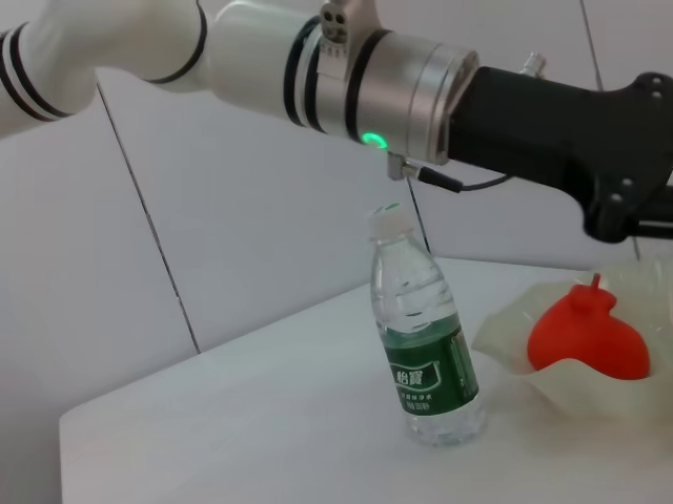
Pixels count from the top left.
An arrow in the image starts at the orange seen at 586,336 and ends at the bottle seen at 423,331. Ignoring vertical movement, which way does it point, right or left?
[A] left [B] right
A
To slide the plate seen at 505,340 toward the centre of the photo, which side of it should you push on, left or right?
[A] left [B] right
B
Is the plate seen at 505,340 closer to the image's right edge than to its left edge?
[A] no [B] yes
B
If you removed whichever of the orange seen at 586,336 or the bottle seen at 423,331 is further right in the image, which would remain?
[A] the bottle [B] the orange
A
